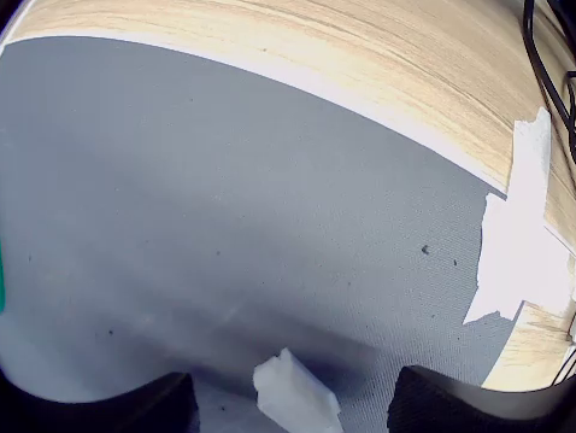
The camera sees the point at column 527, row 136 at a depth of 9 centimeters.
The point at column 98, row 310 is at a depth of 9 centimeters.
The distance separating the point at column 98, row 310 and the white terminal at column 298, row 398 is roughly 7 centimeters.
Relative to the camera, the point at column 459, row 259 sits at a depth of 9 centimeters.
